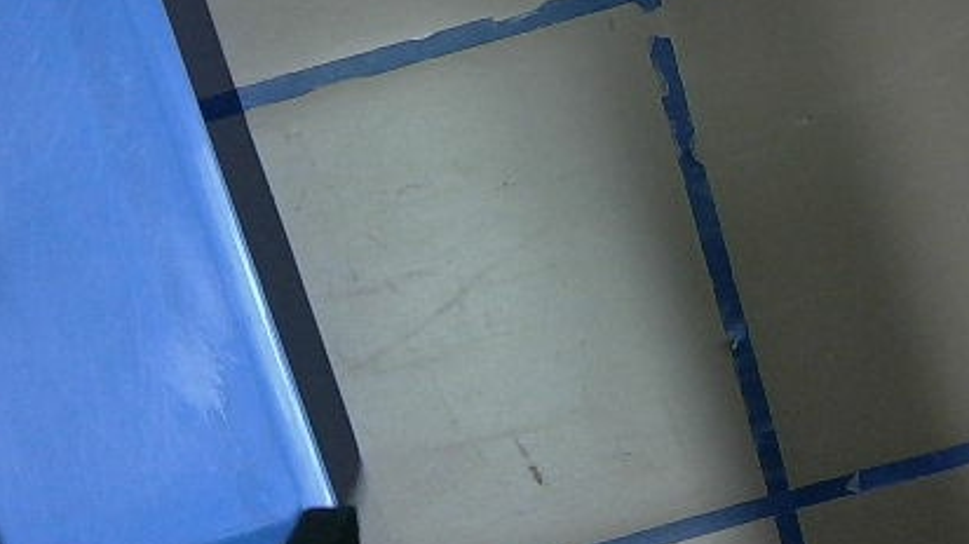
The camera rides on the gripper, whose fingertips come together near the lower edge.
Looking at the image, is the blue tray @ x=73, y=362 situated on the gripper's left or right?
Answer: Left, judging by the image.
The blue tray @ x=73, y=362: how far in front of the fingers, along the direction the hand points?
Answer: Around 30.0 cm to go.
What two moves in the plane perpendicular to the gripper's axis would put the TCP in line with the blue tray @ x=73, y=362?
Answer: You'd move 23.9 cm to the left and 7.3 cm down.
